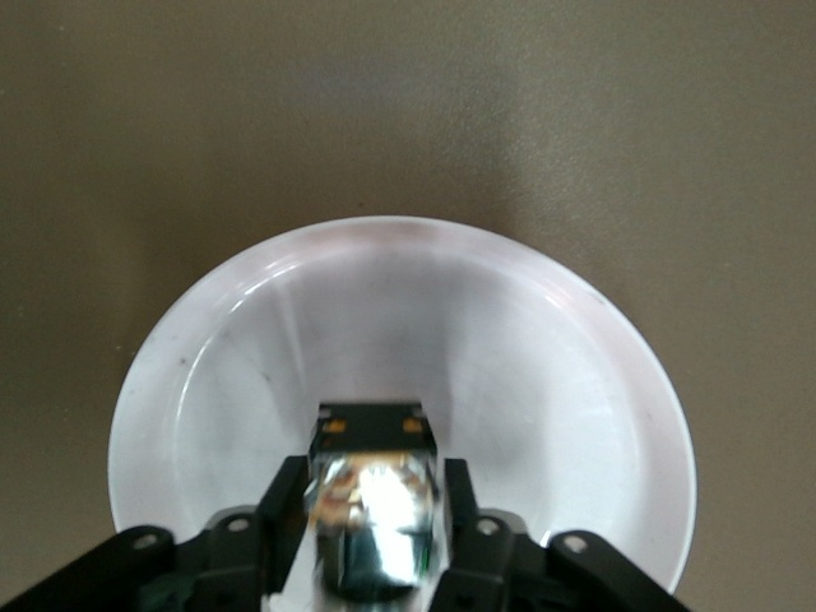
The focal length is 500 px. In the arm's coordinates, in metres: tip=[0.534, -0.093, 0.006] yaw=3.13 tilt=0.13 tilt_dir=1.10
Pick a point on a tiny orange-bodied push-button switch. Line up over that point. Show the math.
Tiny orange-bodied push-button switch: pixel (372, 491)
Going straight down, the gripper lands at: (378, 487)
Gap right in the picture ~ 0.004 m
Gap up in the picture ~ 0.023 m
Picture right, in the arm's axes = (cos(yaw), sin(yaw)) = (cos(3.13), sin(3.13)) = (-1.000, 0.012)
Picture up, in the arm's axes = (-sin(yaw), cos(yaw)) = (-0.012, -1.000)
Move = gap right * picture right + gap up * picture up = 0.004 * (-1.000, 0.012) + 0.023 * (-0.012, -1.000) = (-0.004, -0.023) m
Target = tip + move = (0.534, -0.093) + (-0.004, -0.023) = (0.530, -0.116) m
Length of the move = sqrt((-0.004)**2 + (-0.023)**2) = 0.023 m
Lined up already (within 0.02 m)? 0.023 >= 0.02, so no
